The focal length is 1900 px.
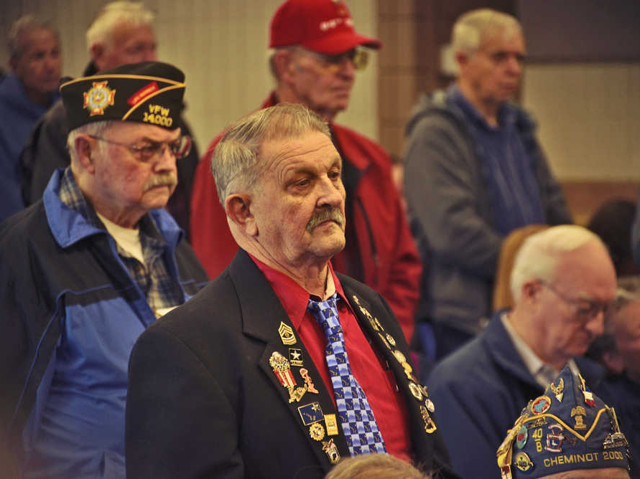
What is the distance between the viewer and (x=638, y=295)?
650 centimetres

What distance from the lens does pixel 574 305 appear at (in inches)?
240

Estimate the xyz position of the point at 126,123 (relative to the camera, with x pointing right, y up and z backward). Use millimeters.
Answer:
(-523, 313, -5125)

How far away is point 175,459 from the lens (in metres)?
3.50

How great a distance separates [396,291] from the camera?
22.7 ft

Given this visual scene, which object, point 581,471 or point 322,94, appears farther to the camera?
point 322,94

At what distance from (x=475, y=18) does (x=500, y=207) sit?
0.96 m

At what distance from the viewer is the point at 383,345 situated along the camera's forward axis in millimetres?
4117

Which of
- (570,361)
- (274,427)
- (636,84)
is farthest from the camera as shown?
(636,84)

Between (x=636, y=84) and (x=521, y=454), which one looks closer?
(x=521, y=454)

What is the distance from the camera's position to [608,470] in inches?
154

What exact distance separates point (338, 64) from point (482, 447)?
1.76m

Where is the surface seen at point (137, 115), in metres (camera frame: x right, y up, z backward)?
(-0.49, 0.33, -5.12)

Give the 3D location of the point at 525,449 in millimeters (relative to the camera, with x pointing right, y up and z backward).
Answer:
(428, -439, -3957)

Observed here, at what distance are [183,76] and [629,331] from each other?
6.02 ft

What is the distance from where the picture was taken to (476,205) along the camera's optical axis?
7.95 m

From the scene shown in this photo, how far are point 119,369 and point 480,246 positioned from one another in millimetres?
3177

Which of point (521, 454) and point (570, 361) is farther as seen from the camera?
point (570, 361)

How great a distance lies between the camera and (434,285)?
8.03 metres

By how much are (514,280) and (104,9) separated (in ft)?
5.71

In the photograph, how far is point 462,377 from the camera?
5789mm

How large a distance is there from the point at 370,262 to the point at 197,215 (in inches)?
25.0

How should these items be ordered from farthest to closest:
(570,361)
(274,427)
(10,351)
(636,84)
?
(636,84) → (570,361) → (10,351) → (274,427)
